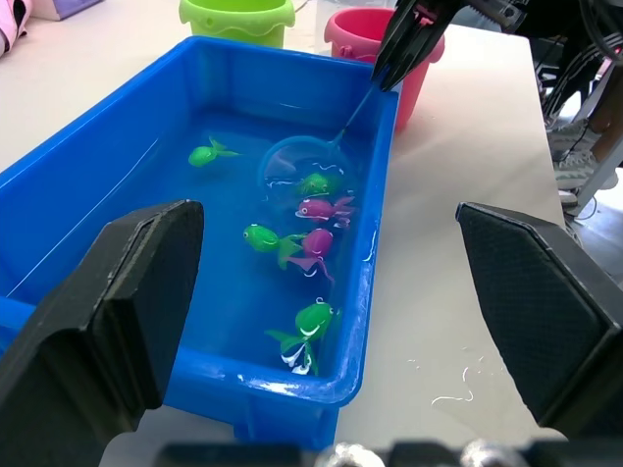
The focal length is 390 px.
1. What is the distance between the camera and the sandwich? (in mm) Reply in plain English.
No sandwich in view, so I can't say.
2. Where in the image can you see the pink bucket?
(356, 38)
